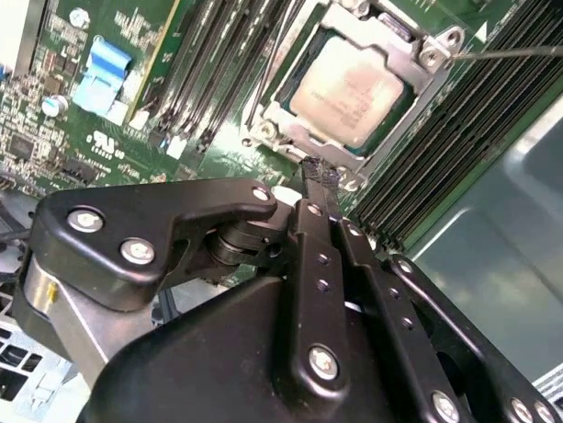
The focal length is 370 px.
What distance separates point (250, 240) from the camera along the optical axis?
11.1 centimetres

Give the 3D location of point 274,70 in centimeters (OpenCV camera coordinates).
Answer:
(-0.3, -6.6, 17.1)

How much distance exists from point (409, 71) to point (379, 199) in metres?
0.069

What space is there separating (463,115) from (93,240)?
0.178 metres

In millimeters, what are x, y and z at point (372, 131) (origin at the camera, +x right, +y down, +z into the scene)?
(45, -39, 180)

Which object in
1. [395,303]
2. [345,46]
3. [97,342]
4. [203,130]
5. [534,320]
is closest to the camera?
[97,342]

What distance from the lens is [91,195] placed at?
77mm

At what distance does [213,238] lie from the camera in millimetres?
109

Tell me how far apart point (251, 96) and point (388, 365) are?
0.139 meters

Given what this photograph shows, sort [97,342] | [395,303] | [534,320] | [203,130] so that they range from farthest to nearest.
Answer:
[203,130]
[534,320]
[395,303]
[97,342]

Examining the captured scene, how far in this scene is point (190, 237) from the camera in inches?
3.73

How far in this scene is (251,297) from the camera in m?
0.080

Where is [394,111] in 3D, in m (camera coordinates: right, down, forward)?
(0.056, -0.049, 0.179)

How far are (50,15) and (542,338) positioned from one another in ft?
0.800

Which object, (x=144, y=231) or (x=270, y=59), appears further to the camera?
(x=270, y=59)

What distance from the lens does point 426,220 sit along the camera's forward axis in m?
0.211

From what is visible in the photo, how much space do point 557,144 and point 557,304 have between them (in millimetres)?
82

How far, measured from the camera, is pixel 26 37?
16.1cm

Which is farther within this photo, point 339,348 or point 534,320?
point 534,320

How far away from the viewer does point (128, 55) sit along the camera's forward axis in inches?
6.70

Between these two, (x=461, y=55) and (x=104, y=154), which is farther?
(x=104, y=154)

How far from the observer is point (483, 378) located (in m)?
0.088

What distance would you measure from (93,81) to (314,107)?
0.349ft
